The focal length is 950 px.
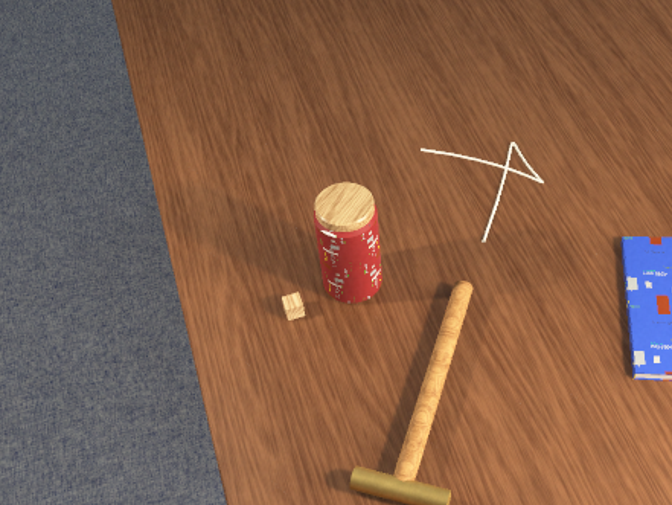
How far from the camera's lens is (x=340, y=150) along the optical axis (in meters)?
1.435

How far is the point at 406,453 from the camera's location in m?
1.065

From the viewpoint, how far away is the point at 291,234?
1.332 meters

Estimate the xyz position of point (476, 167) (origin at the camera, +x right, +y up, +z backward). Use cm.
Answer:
(20.3, 12.3, -138.8)

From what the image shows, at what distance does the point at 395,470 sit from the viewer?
3.473 feet

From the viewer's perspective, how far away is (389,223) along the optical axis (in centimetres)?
133.0

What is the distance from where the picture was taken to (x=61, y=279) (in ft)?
7.708

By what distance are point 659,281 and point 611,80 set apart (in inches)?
16.19

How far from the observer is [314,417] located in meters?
1.135

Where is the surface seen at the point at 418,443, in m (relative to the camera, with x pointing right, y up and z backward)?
(0.094, -0.217, -1.074)

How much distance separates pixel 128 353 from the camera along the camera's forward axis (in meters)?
2.185

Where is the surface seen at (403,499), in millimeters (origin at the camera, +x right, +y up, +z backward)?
(74, -272, -1037)

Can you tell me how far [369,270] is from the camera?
1200 millimetres
